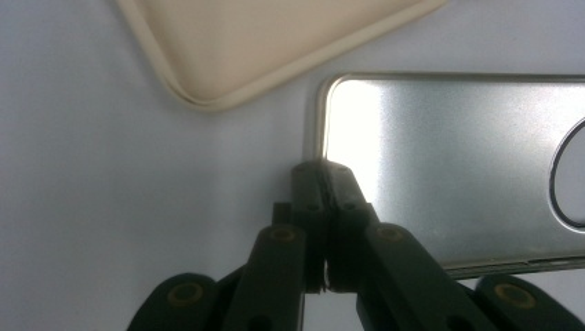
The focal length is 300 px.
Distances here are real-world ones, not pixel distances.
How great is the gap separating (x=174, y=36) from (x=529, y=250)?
16.2 cm

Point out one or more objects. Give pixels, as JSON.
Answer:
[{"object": "clear case", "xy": [469, 159]}]

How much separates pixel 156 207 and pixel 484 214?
134 millimetres

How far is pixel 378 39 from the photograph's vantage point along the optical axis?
10.5 cm

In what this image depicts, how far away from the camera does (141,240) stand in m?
0.105

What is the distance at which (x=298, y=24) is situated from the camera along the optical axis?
9.8cm

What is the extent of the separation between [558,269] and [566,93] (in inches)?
3.05

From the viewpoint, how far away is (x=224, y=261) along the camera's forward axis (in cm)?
11.3

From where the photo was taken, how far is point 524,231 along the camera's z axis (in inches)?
5.32

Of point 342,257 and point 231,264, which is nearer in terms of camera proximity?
point 342,257

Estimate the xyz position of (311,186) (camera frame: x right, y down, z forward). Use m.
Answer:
(0.005, 0.006, 0.082)

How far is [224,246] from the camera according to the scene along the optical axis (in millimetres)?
111

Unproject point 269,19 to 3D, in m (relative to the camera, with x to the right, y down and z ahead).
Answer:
(-0.007, -0.047, 0.096)

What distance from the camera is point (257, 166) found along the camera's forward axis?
10.7 cm

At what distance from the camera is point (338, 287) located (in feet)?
0.260

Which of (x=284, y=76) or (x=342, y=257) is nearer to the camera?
(x=342, y=257)

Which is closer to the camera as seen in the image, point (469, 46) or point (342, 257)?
point (342, 257)

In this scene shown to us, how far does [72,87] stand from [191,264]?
70 mm
